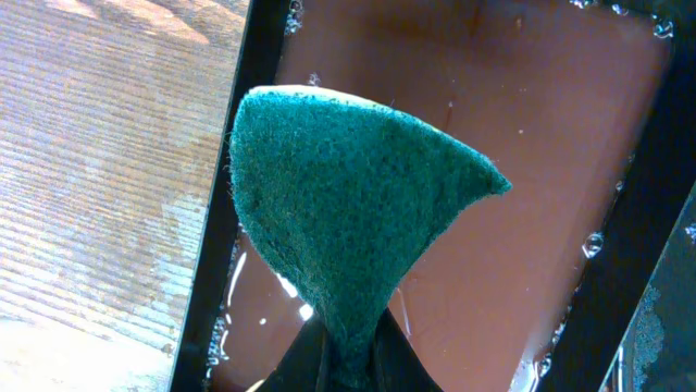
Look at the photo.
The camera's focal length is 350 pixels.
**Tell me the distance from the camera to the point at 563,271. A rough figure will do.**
178mm

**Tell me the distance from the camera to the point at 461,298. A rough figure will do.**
186mm

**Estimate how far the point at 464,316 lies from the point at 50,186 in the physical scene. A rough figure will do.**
241mm

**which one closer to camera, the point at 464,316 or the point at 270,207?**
The point at 270,207

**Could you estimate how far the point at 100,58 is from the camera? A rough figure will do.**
185mm

